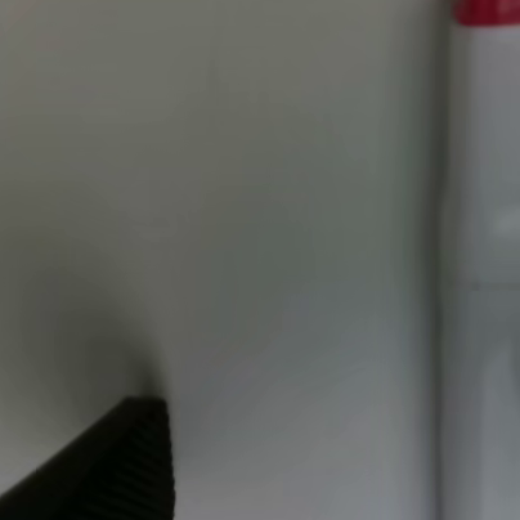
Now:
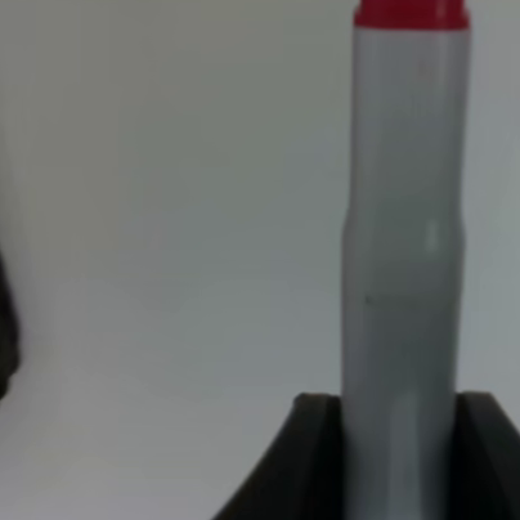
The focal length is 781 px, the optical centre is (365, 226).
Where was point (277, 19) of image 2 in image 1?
out of view
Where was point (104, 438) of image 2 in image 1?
out of view
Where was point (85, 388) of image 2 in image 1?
out of view
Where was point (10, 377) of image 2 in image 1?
out of view
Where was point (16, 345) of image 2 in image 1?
out of view
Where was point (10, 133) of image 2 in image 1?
out of view
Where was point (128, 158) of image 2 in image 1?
out of view
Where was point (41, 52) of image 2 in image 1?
out of view
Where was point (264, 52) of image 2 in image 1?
out of view
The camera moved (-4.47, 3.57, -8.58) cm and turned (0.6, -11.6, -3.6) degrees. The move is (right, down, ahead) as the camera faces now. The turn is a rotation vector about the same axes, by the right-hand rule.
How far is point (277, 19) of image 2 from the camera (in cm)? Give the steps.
Same point in image 1: out of view, so can't triangulate
Estimated depth: about 19.7 cm
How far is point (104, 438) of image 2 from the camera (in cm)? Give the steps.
Same point in image 1: out of view, so can't triangulate
Estimated depth: about 27.0 cm
